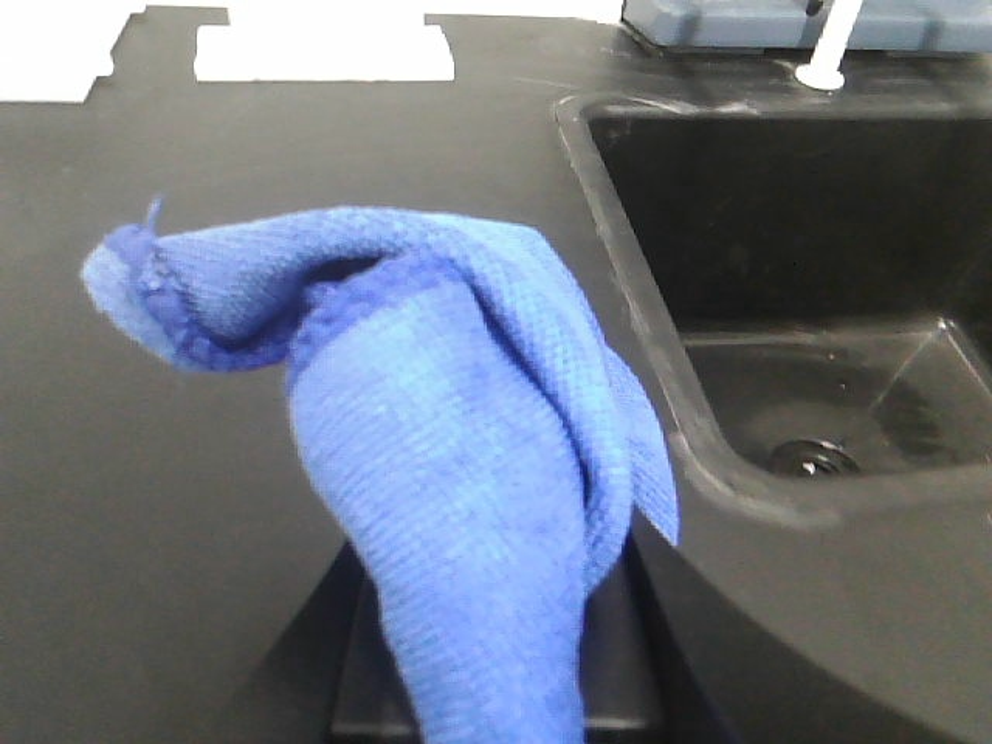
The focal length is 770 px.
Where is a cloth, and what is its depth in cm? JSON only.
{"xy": [481, 442], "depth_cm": 8.5}
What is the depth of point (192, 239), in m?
0.104
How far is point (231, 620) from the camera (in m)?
0.316
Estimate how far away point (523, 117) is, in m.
0.657
